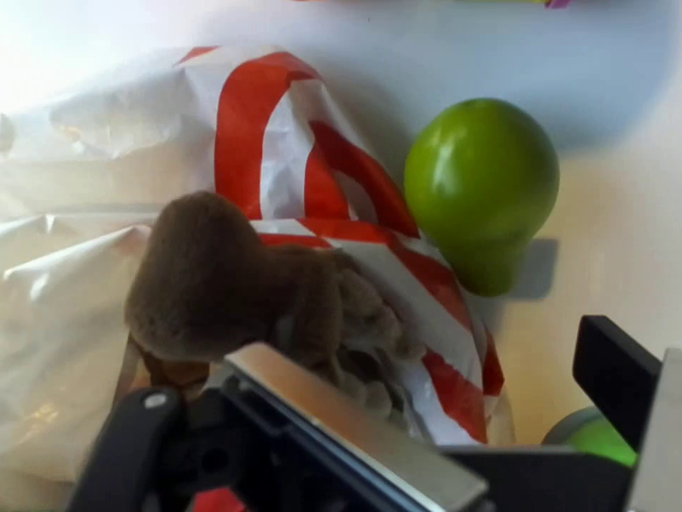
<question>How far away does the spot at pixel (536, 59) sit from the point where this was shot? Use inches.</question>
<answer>That's 9.6 in.</answer>
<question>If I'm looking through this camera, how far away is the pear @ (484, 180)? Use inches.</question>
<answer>The pear @ (484, 180) sits about 8.3 in away.</answer>
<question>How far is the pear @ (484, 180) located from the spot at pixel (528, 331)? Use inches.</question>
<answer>Around 4.6 in.</answer>
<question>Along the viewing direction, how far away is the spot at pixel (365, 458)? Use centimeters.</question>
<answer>8.1 cm.</answer>
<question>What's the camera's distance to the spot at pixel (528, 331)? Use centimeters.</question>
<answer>Looks like 28.9 cm.</answer>
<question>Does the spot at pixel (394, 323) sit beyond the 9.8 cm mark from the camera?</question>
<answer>Yes.</answer>
